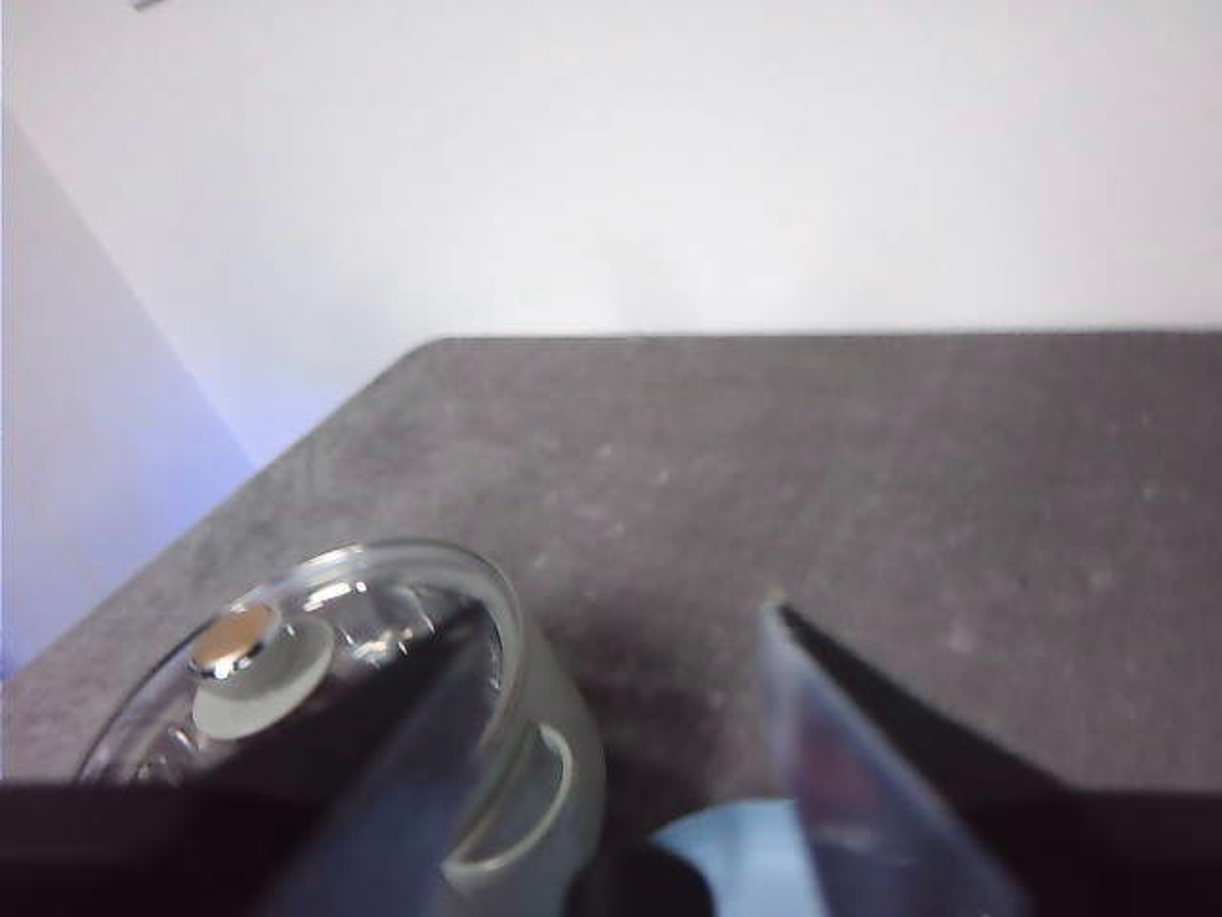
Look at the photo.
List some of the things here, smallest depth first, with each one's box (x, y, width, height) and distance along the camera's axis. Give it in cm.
- silver pot with lid: [80, 541, 525, 374]; 40.2 cm
- light blue plate: [653, 800, 176, 117]; 42.0 cm

